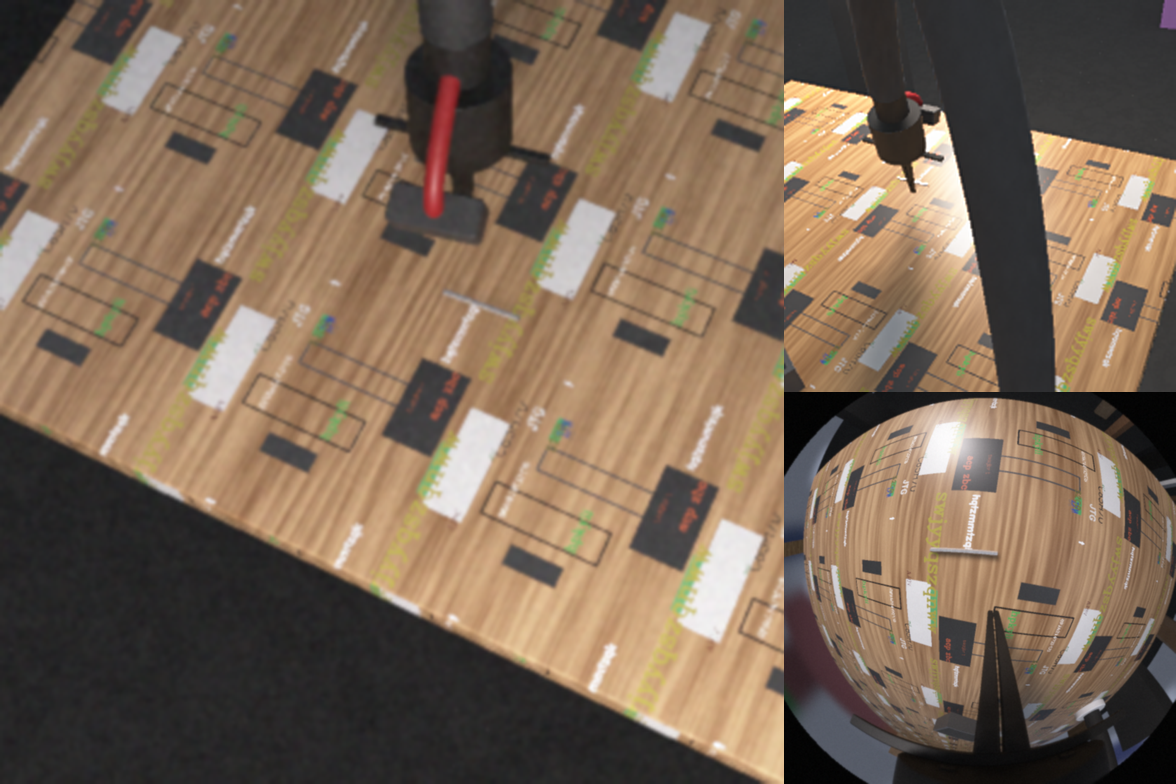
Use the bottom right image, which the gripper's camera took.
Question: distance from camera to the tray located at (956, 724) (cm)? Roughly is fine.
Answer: Maybe 19 cm.

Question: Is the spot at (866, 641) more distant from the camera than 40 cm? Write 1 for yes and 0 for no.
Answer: 0

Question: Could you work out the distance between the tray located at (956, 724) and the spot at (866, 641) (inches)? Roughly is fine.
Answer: ~10 in

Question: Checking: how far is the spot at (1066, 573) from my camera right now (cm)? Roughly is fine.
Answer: Maybe 12 cm.

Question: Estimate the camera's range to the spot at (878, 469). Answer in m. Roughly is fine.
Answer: Close to 0.10 m.

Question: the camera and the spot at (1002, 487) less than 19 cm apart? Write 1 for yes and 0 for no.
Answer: 1

